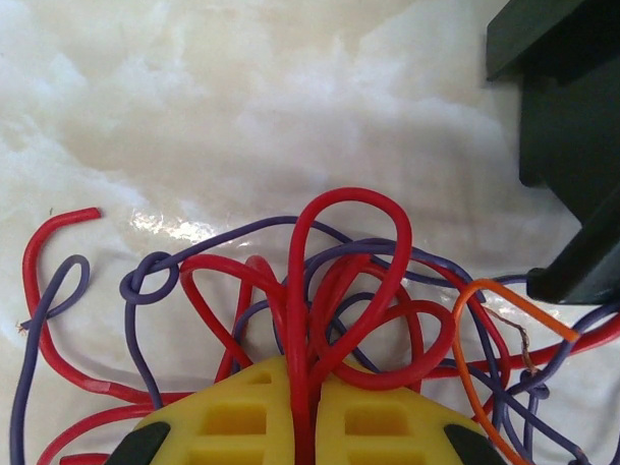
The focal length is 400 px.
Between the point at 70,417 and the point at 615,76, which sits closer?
the point at 615,76

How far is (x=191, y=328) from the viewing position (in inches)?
3.96

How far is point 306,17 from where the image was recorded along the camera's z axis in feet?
0.331

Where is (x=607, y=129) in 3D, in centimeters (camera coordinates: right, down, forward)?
(5.5, -1.9, 7.4)

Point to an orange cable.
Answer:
(457, 333)

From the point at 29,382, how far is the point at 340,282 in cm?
8.3

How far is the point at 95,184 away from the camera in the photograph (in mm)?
100

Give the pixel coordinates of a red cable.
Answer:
(343, 207)

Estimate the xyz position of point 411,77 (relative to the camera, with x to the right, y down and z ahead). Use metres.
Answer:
(0.026, -0.039, 0.101)

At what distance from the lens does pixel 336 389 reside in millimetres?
76

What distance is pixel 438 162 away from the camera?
101mm

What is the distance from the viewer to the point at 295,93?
0.101 meters

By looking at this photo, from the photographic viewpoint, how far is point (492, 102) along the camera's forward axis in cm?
10.2

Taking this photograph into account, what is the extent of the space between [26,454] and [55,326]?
3.4 cm

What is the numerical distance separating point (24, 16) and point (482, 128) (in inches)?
4.71

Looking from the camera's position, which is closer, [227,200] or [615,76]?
[615,76]

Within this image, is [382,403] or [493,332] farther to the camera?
[493,332]

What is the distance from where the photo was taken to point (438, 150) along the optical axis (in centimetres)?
10.1

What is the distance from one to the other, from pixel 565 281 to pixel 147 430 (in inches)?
2.93
